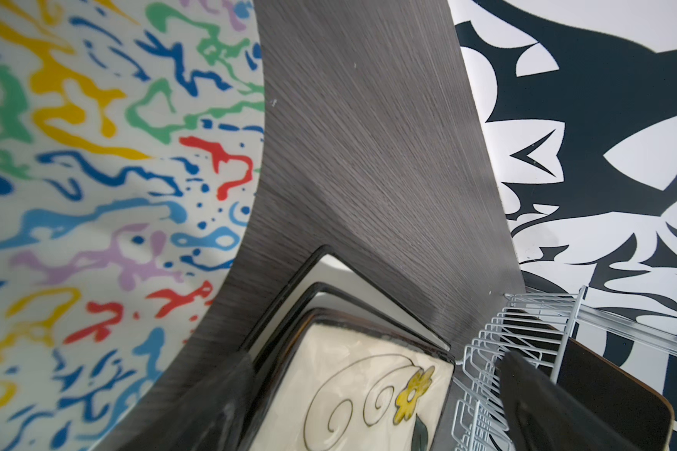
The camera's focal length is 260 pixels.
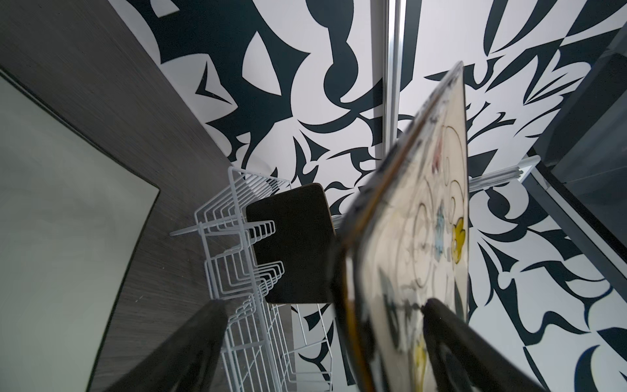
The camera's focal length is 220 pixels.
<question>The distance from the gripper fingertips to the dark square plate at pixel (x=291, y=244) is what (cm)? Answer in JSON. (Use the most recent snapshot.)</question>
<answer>{"value_cm": 34.9}</answer>
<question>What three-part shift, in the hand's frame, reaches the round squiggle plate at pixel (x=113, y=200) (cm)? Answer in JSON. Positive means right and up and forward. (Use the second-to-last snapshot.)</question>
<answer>{"right_cm": -7.9, "up_cm": 5.7, "forward_cm": 1.4}</answer>
